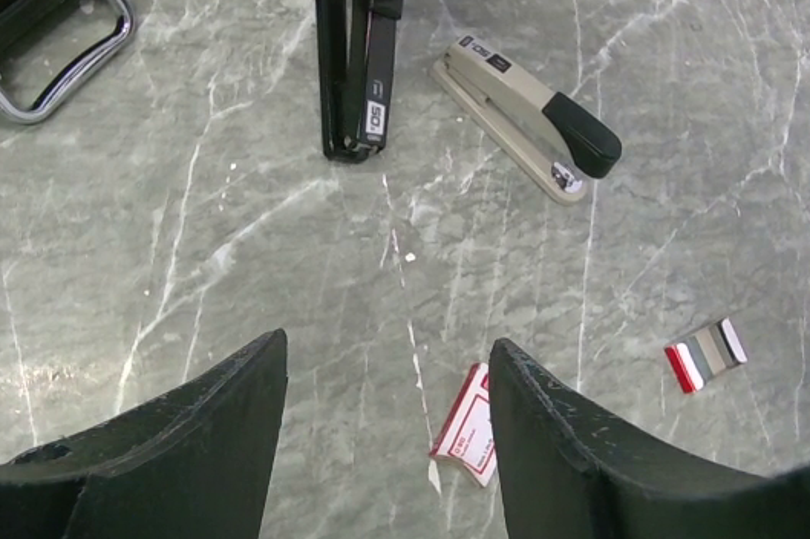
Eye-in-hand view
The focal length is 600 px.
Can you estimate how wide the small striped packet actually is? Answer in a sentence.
The estimated width of the small striped packet is 0.040 meters.
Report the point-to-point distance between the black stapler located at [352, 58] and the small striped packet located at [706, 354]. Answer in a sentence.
The distance of the black stapler from the small striped packet is about 0.352 meters.
